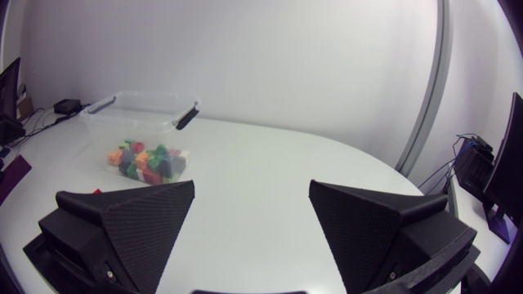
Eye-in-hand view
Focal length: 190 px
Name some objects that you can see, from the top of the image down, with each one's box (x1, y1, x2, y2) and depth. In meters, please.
clear plastic container: [80, 91, 199, 185], 0.310 m
colorful toy block: [131, 142, 145, 154], 0.330 m
colorful toy block: [155, 144, 168, 156], 0.330 m
colorful toy block: [107, 149, 123, 166], 0.368 m
colorful toy block: [122, 149, 134, 163], 0.351 m
colorful toy block: [135, 151, 149, 171], 0.352 m
colorful toy block: [127, 163, 139, 180], 0.378 m
colorful toy block: [142, 169, 162, 185], 0.377 m

